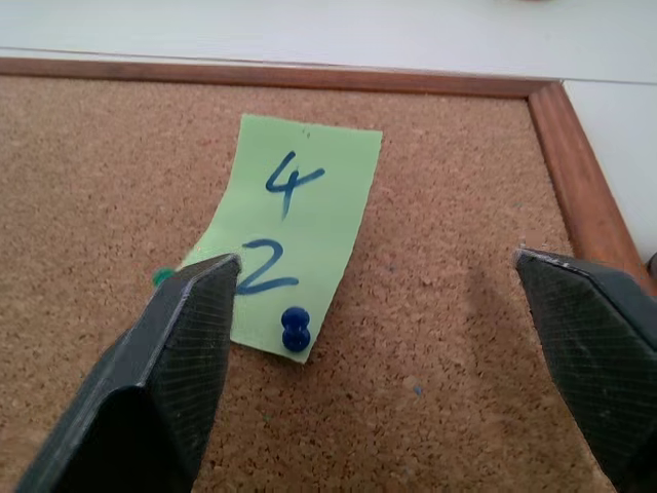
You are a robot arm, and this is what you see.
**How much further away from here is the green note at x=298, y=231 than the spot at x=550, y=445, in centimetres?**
4.0 centimetres

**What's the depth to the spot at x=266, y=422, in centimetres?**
9.8 centimetres

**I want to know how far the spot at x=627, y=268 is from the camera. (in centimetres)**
12.0 centimetres

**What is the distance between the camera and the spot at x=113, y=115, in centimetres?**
18.8 centimetres

